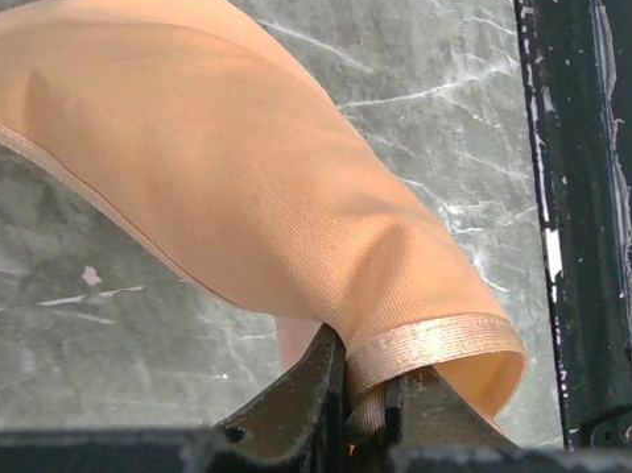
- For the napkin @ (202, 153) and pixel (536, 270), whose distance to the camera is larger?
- pixel (536, 270)
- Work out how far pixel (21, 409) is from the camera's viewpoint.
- 26.2 centimetres
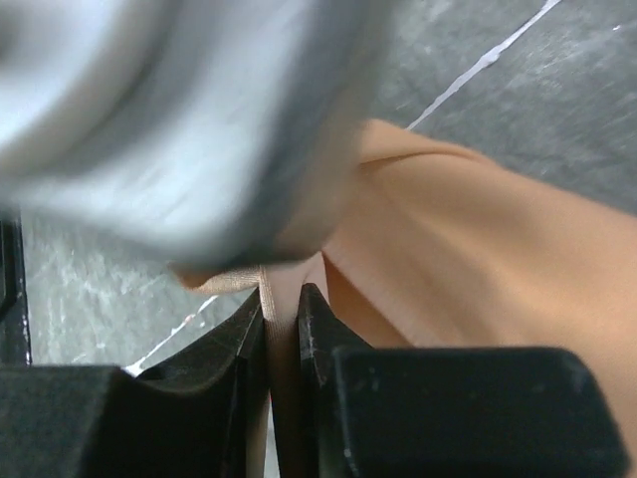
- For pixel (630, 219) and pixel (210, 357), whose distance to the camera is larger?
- pixel (630, 219)
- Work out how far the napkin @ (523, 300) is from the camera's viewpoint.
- 14.4 centimetres
